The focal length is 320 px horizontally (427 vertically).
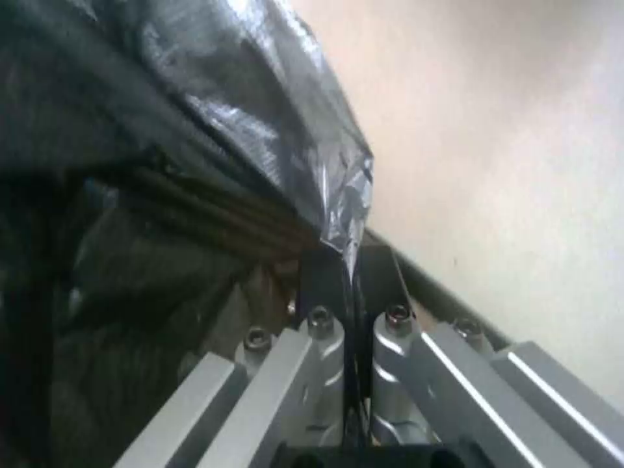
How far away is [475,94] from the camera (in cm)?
32.9

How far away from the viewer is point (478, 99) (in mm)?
331

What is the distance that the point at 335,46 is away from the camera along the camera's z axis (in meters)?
0.41

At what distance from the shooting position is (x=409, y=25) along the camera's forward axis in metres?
0.34

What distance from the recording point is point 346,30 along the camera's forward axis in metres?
0.39

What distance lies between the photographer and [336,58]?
41.9 cm

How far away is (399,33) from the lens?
0.35 metres

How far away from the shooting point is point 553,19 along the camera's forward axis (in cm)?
25.5
